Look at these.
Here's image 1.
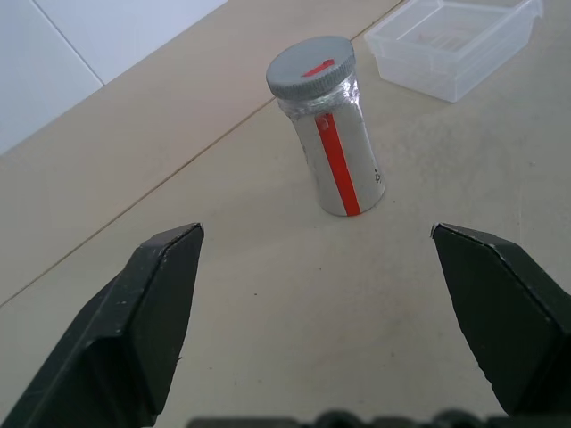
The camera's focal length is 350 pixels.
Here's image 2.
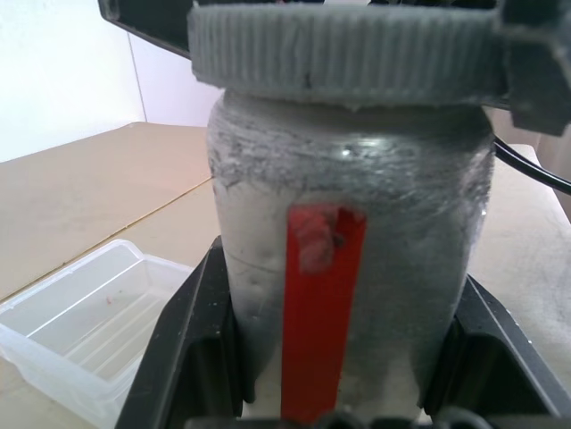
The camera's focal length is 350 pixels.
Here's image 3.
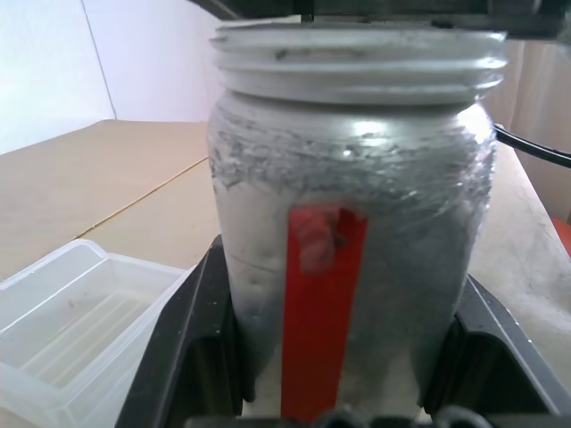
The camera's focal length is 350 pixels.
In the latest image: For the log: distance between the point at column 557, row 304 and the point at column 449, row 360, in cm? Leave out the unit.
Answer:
19.4
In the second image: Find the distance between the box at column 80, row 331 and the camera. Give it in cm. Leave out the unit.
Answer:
21.8
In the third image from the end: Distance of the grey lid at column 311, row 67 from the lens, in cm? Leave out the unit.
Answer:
18.2
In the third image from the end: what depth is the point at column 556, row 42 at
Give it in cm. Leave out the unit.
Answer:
27.6
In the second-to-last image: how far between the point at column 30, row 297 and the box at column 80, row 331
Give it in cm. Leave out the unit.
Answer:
3.9
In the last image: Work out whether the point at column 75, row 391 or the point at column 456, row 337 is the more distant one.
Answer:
point at column 75, row 391
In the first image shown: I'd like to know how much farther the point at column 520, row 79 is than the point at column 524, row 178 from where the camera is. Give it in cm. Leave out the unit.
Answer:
5.3
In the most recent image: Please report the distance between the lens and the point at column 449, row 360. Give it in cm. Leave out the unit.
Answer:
6.3
